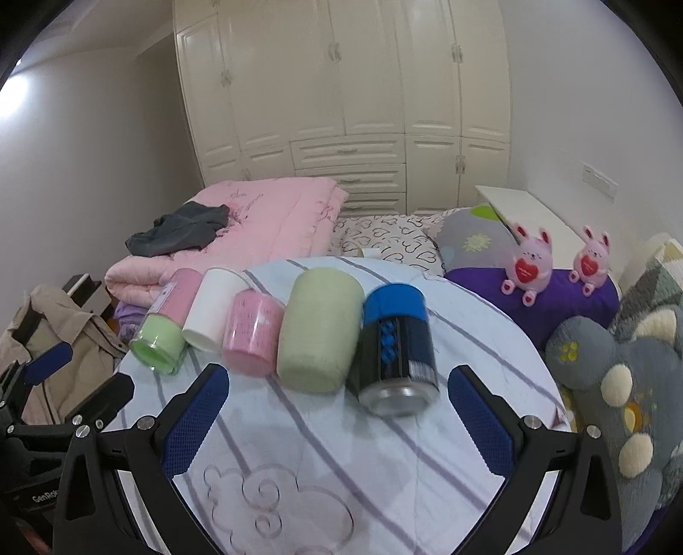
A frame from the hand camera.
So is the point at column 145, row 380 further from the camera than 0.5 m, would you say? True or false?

false

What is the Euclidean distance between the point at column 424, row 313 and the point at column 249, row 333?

0.161 m

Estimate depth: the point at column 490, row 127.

1.311 m

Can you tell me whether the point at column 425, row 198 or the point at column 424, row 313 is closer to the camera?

the point at column 424, row 313

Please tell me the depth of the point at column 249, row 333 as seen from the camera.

0.235 m

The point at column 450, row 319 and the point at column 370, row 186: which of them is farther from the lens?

the point at column 370, row 186

